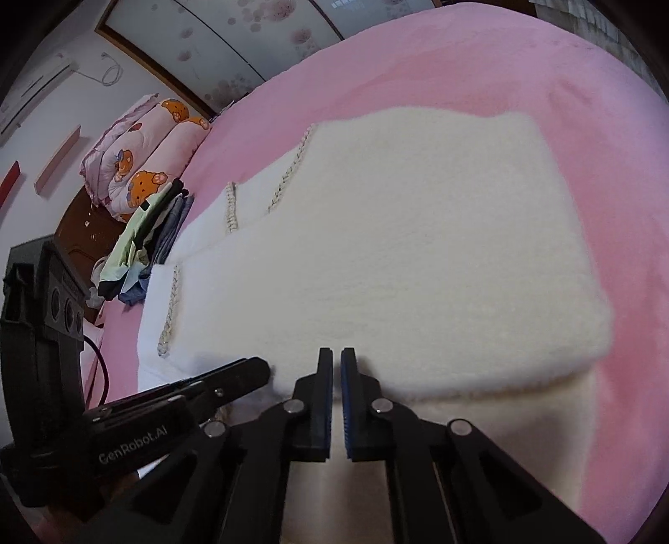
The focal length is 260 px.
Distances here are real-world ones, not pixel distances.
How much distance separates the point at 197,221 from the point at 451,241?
41.4 centimetres

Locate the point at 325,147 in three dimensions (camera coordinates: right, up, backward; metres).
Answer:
(-0.012, 0.152, -0.250)

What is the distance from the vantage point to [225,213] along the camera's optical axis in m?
0.349

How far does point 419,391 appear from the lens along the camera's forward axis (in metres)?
0.123

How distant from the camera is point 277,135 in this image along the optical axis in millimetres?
419

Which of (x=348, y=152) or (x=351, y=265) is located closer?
(x=351, y=265)

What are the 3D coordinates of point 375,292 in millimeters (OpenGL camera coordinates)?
(24, -3, -155)

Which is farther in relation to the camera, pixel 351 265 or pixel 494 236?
pixel 351 265

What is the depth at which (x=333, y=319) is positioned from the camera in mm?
163

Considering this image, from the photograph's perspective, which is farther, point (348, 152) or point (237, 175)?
point (237, 175)

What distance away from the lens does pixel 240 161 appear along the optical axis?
0.466m

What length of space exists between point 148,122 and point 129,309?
101.4 centimetres

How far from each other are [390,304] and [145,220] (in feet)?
1.801

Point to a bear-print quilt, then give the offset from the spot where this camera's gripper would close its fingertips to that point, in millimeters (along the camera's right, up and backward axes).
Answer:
[142, 155], offset (-934, 670, -712)

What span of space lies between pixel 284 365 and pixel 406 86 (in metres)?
0.385

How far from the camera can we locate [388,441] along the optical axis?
68mm

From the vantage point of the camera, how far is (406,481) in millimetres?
48

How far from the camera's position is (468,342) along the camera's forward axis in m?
0.115

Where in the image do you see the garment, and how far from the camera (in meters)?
(418, 251), 0.152 meters
